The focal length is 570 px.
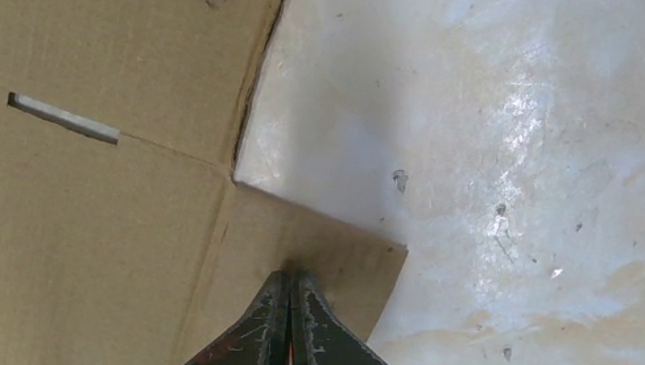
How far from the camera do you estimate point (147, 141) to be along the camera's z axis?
14.3 centimetres

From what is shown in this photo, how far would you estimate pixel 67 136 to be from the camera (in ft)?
0.477

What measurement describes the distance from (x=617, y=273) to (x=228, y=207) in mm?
99

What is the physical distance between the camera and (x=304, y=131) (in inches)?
5.52

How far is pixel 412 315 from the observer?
15.3 centimetres

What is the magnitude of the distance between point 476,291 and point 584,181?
1.50 inches

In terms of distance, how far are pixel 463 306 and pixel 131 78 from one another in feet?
0.336

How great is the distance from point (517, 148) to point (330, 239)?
0.166 ft

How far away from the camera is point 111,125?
143 millimetres

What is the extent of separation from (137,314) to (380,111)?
0.294 ft

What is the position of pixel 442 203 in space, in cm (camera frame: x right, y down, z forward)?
(3.0, 0.5, 14.2)

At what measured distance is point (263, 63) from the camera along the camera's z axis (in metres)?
0.136

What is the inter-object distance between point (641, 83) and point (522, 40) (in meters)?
0.028

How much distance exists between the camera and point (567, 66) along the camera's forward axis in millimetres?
130

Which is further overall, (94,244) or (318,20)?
(94,244)

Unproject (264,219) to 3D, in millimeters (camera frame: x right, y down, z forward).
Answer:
(-15, 10, 147)

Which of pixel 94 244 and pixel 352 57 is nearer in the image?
pixel 352 57

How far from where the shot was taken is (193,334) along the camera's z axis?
0.528 feet

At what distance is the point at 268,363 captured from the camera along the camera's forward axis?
8.7 cm

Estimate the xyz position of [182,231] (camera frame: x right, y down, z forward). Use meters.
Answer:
(-0.037, 0.013, 0.150)
